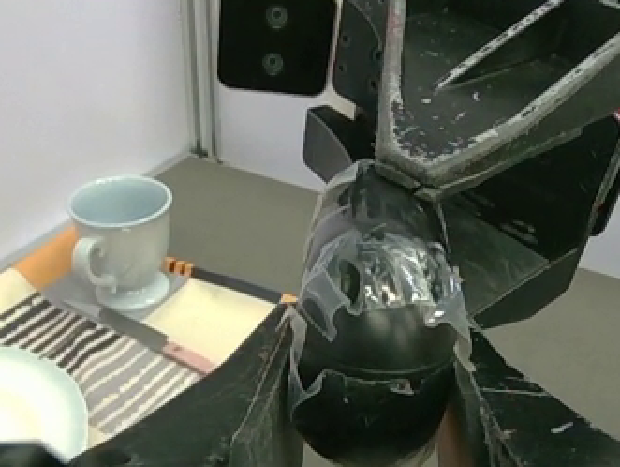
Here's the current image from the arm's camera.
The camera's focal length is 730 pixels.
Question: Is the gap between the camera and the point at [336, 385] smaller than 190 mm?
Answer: Yes

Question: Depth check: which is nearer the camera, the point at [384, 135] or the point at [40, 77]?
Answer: point at [384, 135]

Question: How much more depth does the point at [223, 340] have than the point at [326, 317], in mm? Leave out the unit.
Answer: 515

